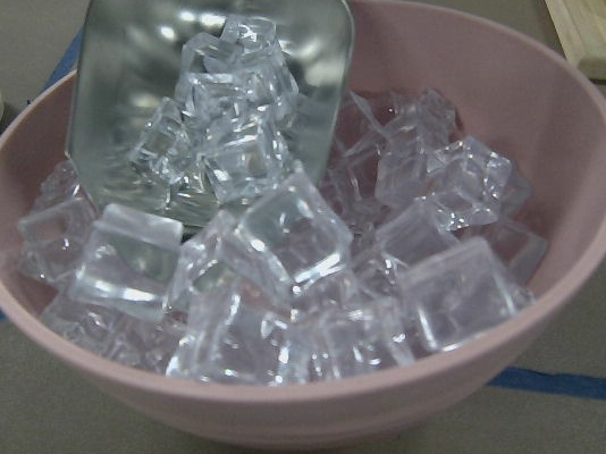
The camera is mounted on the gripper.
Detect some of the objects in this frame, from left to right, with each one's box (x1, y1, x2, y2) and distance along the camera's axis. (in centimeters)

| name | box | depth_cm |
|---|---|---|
| clear ice cube | [32, 160, 81, 211] | 18.7 |
| clear ice cube | [68, 204, 182, 321] | 16.2 |
| clear ice cube | [128, 98, 194, 184] | 19.3 |
| clear ice cube | [171, 210, 288, 310] | 16.0 |
| clear ice cube | [180, 32, 242, 73] | 21.4 |
| clear ice cube | [200, 112, 291, 203] | 18.7 |
| clear ice cube | [373, 200, 458, 266] | 17.2 |
| clear ice cube | [399, 237, 532, 352] | 14.9 |

